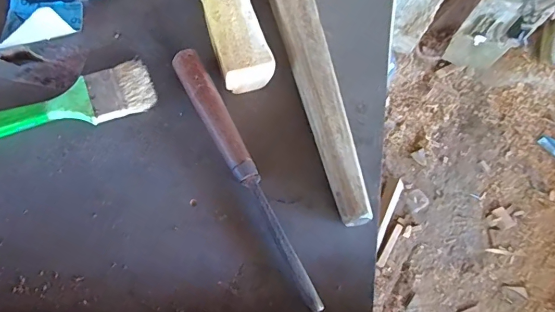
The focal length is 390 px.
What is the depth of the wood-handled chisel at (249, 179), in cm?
39.2
